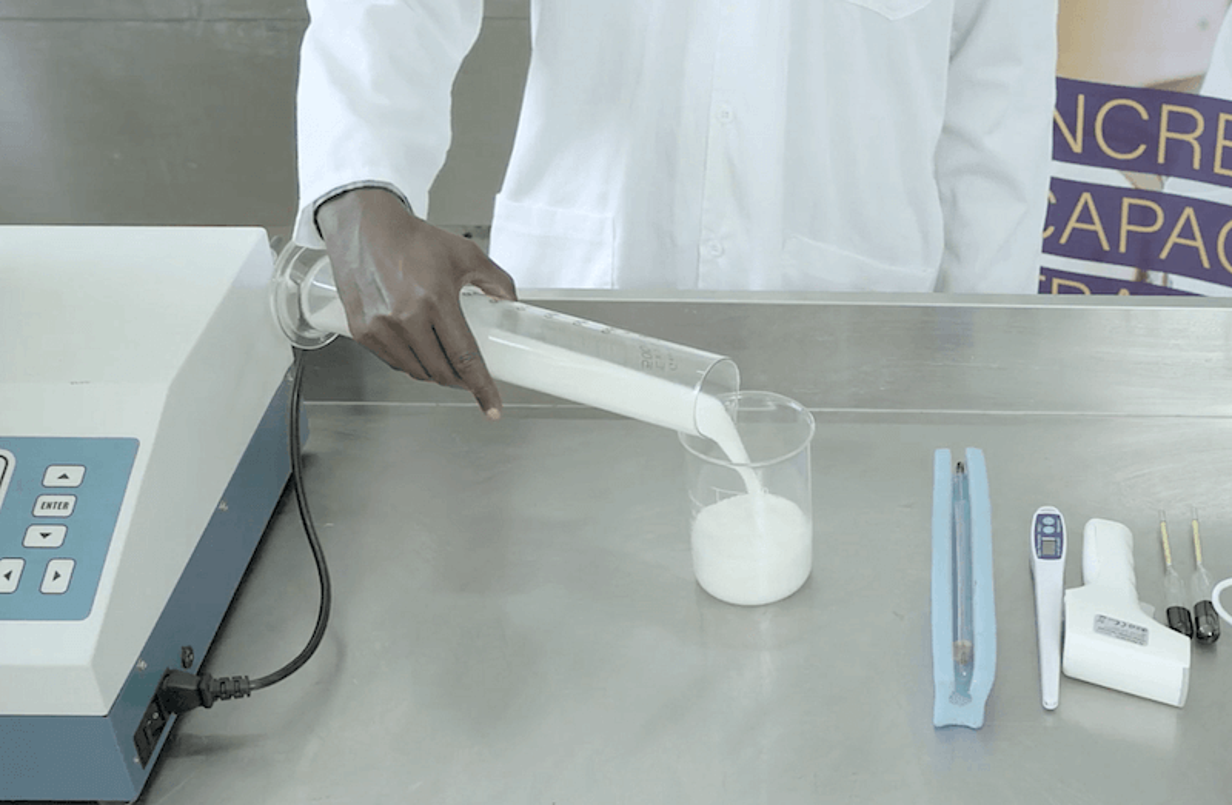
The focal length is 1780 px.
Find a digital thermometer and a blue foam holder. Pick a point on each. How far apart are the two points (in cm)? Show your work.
Digital thermometer: at (1049, 596), depth ≈ 119.7 cm
Blue foam holder: at (978, 593), depth ≈ 117.4 cm
Gap in the image plane ≈ 5.2 cm
Depth gap = 119.7 - 117.4 = 2.3 cm
Total distance = √(gap in the image plane² + depth gap²) = √(5.2² + 2.3²) = 5.7 cm
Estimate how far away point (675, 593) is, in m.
1.255
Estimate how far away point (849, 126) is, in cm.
166.9
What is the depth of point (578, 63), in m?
1.642
